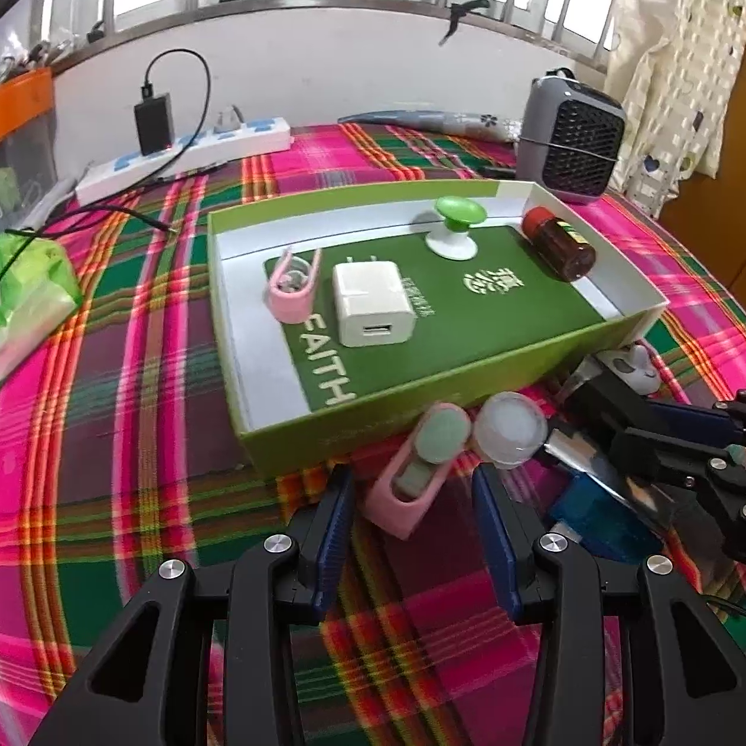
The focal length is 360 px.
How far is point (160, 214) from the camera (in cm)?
22.8
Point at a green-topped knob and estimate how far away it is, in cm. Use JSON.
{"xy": [452, 227], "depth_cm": 20.8}
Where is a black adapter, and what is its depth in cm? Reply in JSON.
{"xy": [153, 125], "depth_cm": 23.7}
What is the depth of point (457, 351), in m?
0.17
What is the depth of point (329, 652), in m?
0.09
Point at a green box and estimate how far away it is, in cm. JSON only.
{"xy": [537, 357], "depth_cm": 14.2}
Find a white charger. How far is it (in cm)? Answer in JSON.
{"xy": [373, 309], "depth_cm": 15.4}
